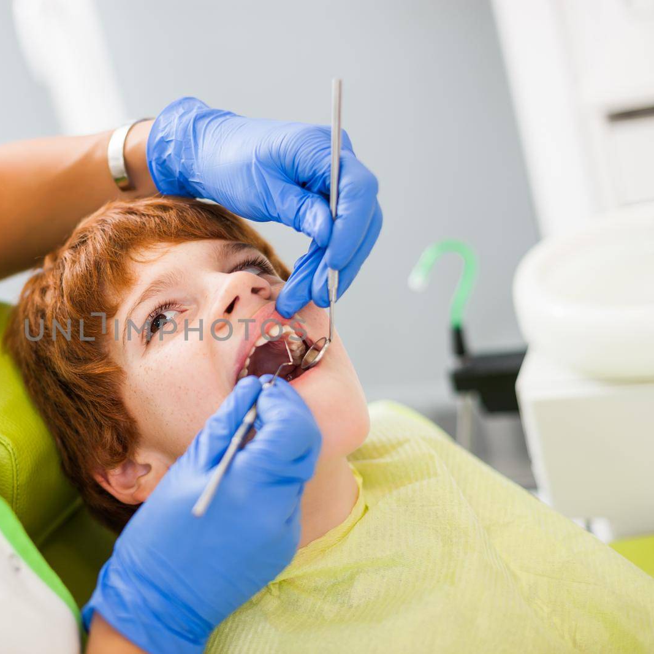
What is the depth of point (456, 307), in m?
0.894
